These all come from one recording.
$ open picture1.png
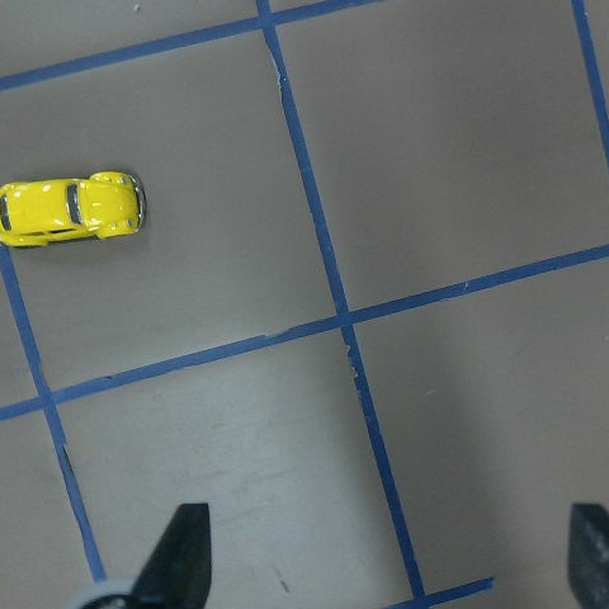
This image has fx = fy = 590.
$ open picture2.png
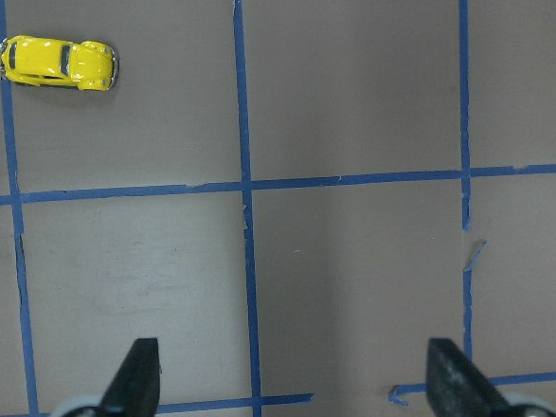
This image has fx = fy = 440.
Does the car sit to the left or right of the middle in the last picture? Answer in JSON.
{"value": "left"}
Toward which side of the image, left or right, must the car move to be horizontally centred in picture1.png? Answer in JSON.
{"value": "right"}
